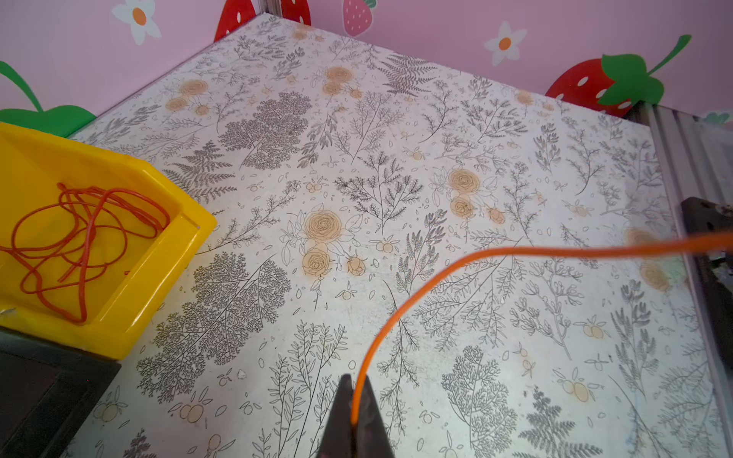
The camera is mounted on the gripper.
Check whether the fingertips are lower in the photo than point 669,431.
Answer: No.
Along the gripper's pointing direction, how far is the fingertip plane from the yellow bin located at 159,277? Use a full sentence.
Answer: Along the gripper's pointing direction, the yellow bin located at 159,277 lies ahead of the fingertips by 10.7 centimeters.
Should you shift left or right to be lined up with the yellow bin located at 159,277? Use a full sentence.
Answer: With respect to the fingers, the yellow bin located at 159,277 is located on the left.
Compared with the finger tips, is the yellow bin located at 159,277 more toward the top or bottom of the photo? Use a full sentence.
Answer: The yellow bin located at 159,277 is nearer the top of the photo than the finger tips.
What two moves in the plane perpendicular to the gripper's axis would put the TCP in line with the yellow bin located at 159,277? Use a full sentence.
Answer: Aligning the claw with the yellow bin located at 159,277 in the tool frame takes 15.1 centimeters left and 2.6 centimeters down.
